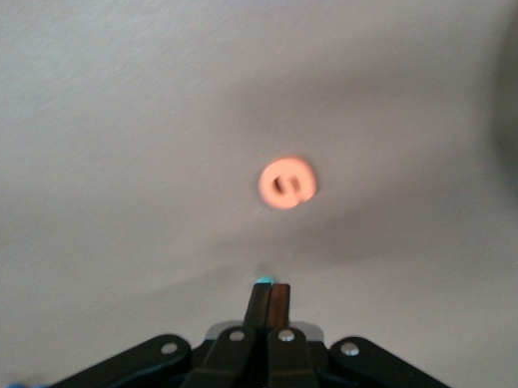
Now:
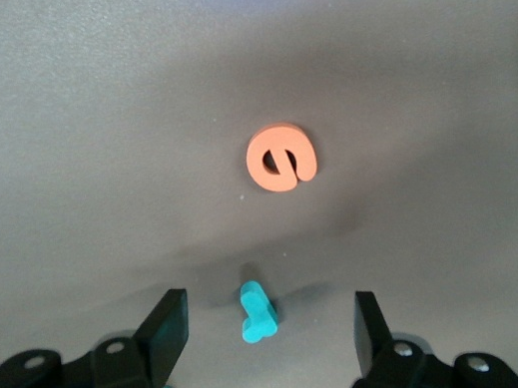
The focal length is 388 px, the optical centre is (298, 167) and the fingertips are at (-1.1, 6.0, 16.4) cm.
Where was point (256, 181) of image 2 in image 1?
[267, 200]
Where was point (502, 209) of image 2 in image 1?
[465, 227]
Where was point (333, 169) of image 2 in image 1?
[326, 191]
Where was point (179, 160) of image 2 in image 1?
[210, 182]
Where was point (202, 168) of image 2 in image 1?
[227, 188]
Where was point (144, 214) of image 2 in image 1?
[183, 223]
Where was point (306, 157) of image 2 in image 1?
[306, 182]
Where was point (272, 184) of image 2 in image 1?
[280, 202]
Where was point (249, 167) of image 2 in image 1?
[262, 189]
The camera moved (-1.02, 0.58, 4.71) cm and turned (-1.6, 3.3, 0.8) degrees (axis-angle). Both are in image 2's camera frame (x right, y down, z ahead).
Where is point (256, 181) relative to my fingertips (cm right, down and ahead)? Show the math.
Same point in image 1: (267, 200)
Lens distortion: small, but the shift is too small to rely on once the turn is undone
Estimated depth ≈ 14.6 cm
Right of the camera = (x - centre x) * depth / focal length = (256 - 298) * 14.6 / 388 = -1.6 cm
Down from the camera = (y - centre y) * depth / focal length = (181 - 167) * 14.6 / 388 = 0.5 cm
Offset = (right, down, depth) - fingertips = (-1.6, 0.5, 14.6) - (-1.1, 6.0, 16.4) = (-0.5, -5.5, -1.8) cm
Between the fingers? no
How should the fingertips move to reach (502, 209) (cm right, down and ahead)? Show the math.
Same point in image 1: (465, 227)
Lens distortion: small
Corrected for the turn = (465, 227) rotated by (1.6, -3.3, -0.8) degrees = (439, 213)
Shift in x = 439 - 502 = -63 px
Pixels from centre = 439 - 298 = 141 px
Depth = (focal length * move right - pixels from centre * move ahead) / shift = (388 * (-1.02) - 141 * 4.71) / (-63) = (-395.76 - 664.11) / (-63) = -1059.87 / (-63) = 16.8 cm
Right of the camera = (x - centre x) * depth / focal length = (502 - 298) * 16.8 / 388 = 8.8 cm
Down from the camera = (y - centre y) * depth / focal length = (209 - 167) * 16.8 / 388 = 1.8 cm
Offset = (right, down, depth) - fingertips = (8.8, 1.8, 16.8) - (-1.1, 6.0, 16.4) = (9.9, -4.2, 0.4) cm
Between the fingers? no
